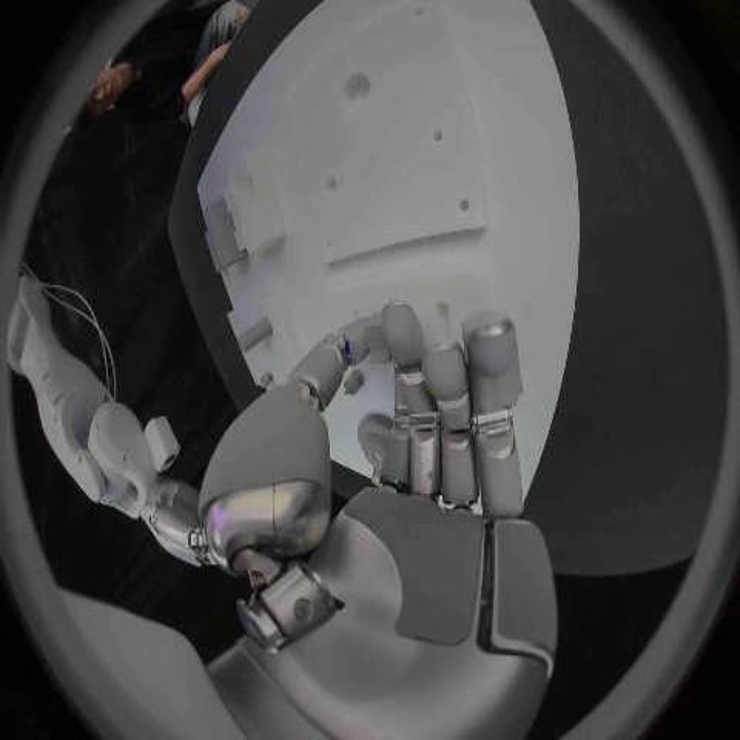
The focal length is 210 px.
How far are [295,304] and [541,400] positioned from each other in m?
0.21

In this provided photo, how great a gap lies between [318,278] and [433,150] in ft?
0.36

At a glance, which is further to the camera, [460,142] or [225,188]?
[225,188]

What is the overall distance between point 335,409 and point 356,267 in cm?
13.4

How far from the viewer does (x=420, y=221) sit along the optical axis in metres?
0.10

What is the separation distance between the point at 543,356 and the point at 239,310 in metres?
0.32

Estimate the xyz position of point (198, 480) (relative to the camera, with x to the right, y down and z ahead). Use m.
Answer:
(-1.124, 0.568, 1.006)

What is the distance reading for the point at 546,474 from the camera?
14.6 cm

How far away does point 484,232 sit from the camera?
0.09 meters

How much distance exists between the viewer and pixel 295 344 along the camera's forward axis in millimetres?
203

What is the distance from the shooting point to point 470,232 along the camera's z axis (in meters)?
0.09

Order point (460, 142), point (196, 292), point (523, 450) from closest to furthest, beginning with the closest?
point (460, 142) < point (523, 450) < point (196, 292)

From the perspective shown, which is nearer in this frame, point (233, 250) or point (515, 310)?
point (515, 310)

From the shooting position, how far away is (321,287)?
6.20 inches

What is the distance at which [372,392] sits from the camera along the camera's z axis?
0.611 ft

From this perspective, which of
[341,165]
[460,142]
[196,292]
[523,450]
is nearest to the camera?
[460,142]

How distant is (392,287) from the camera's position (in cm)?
12.9

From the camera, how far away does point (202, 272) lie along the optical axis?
29.1 centimetres

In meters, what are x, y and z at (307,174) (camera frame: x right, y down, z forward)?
(-0.043, -0.101, 0.111)

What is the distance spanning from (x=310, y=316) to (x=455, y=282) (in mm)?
122

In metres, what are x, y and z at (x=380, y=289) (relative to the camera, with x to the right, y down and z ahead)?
(0.004, -0.042, 0.133)

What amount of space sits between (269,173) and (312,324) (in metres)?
0.11

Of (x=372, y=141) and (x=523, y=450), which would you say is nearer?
(x=372, y=141)
